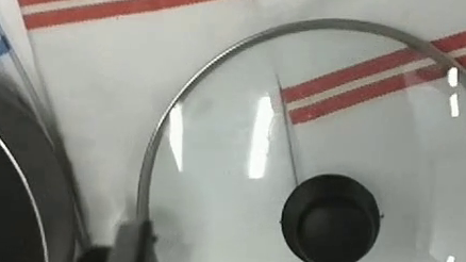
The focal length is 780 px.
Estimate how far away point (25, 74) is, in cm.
50.9
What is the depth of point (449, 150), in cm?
49.9
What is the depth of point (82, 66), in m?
0.502
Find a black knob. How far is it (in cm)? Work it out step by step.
Pixel: (330, 214)
Edges: (281, 221), (379, 221)
Apparent size = 379 - 281 = 98 px
True size ~ 5.9 cm
Depth = focal length * true size / apparent size = 780 * 5.9 / 98 = 47.0 cm
